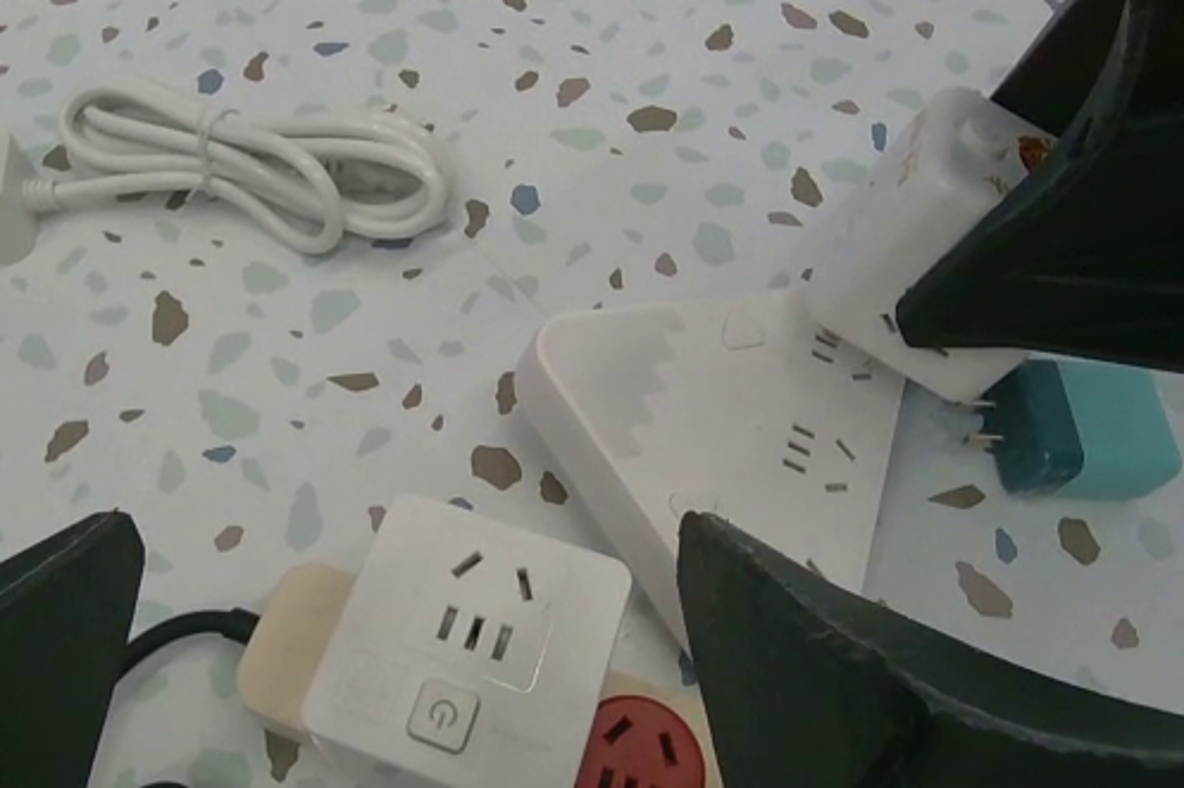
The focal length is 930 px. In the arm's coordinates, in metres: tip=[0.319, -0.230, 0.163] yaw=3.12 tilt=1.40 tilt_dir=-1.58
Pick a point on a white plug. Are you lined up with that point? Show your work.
White plug: at (453, 693)
Going straight down, the gripper lands at: (432, 642)
Offset right in the picture ≈ 0.004 m
Offset up in the picture ≈ -0.012 m
Picture right, in the arm's axes = (cos(yaw), sin(yaw)) = (cos(3.12), sin(3.12)) = (-1.000, 0.022)
Picture up, in the arm's axes = (-sin(yaw), cos(yaw)) = (-0.022, -1.000)
Move = offset right × picture right + offset up × picture up = 0.004 × (-1.000, 0.022) + (-0.012) × (-0.022, -1.000) = (-0.004, 0.012) m
Goal = tip + move = (0.319, -0.230) + (-0.004, 0.012) = (0.315, -0.218) m
Length of the move = √((-0.004)² + 0.012²) = 0.013 m
Lined up (within 0.02 m)? 0.013 < 0.02, so yes
